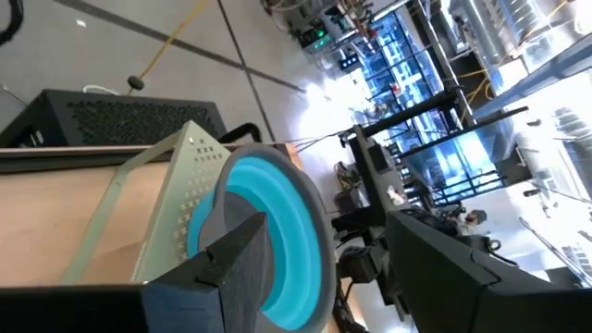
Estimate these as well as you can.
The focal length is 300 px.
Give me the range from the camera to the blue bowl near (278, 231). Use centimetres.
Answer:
39 centimetres, roughly.
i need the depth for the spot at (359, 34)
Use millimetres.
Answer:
4720 millimetres from the camera.
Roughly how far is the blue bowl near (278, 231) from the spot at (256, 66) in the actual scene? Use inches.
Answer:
approx 114 inches
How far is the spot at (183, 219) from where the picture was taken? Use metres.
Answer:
About 0.30 metres from the camera.
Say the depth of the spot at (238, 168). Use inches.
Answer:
Roughly 13 inches.
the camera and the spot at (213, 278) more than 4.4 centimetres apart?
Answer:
Yes
